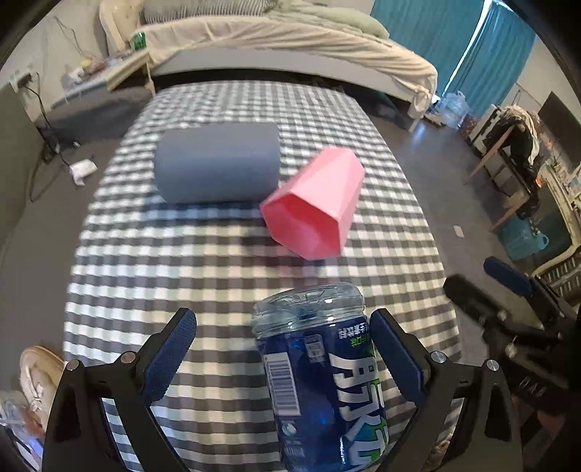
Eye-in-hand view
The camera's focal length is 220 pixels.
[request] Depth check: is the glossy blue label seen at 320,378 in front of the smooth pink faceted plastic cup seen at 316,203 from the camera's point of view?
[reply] Yes.
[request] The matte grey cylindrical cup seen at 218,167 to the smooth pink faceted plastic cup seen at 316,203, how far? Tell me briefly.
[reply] About 7.8 cm, straight-line.
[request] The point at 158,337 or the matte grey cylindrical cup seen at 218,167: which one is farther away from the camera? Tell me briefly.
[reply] It's the matte grey cylindrical cup seen at 218,167.
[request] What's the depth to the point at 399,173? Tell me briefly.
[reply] 26.7 cm or so.
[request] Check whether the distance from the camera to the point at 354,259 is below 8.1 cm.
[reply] No.
